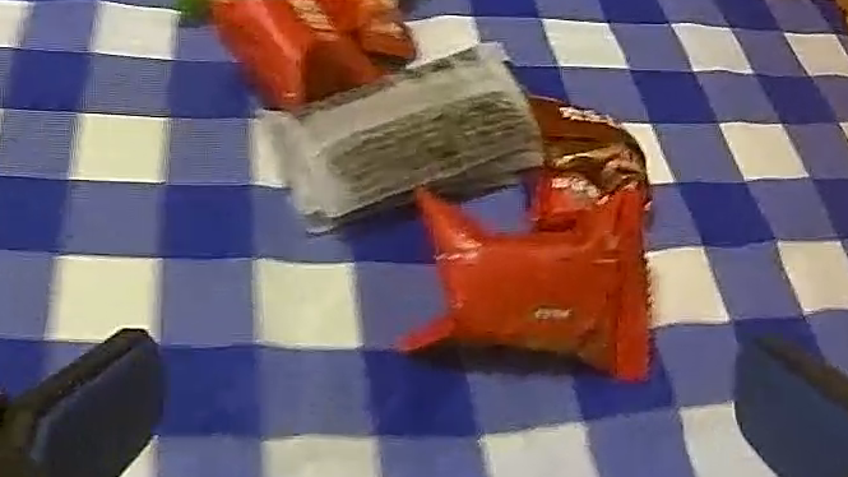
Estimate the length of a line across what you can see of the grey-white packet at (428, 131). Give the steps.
Physical size ~ 8.1 cm
Opposite edges: (284, 185), (527, 96)
Size in pixels = sqrt((527 - 284)**2 + (185 - 96)**2) = 259 px
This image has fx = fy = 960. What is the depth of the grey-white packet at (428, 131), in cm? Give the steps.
Depth = focal length * physical size / size in pixels = 960 * 8.1 / 259 = 30.0 cm
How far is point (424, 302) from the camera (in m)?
0.262
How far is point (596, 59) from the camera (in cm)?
35.3
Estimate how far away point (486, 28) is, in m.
0.354
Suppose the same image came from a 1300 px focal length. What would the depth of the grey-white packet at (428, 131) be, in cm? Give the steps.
Depth = focal length * physical size / size in pixels = 1300 * 8.1 / 259 = 40.7 cm
